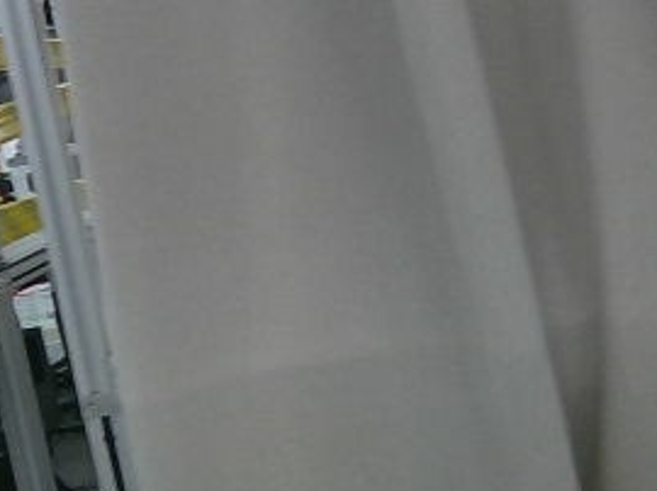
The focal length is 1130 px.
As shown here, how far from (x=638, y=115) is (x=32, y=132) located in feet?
1.564

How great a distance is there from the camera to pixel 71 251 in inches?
37.27

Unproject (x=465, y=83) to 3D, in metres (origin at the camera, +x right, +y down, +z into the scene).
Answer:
(0.096, -0.114, 0.820)

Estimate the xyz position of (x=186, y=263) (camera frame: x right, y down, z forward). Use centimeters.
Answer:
(-11.4, 1.5, 90.0)

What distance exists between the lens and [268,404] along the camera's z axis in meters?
0.914

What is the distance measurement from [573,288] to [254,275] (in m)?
0.242

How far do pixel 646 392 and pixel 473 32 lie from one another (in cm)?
29.5

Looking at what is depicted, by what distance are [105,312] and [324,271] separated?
0.599 ft

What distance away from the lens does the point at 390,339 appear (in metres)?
0.895

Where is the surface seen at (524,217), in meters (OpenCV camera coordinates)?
(0.145, -0.021, 0.876)

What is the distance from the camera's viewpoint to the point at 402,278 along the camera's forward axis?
2.896 ft

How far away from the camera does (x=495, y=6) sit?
856mm

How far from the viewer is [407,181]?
0.864 m

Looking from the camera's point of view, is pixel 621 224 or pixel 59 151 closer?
pixel 621 224

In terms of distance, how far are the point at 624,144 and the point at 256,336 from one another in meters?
0.311

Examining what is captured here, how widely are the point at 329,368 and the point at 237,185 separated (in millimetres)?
163

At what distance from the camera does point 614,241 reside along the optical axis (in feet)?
2.820

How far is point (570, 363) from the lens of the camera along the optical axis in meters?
0.886

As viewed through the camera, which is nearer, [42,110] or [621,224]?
[621,224]

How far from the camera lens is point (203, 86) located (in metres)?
0.881
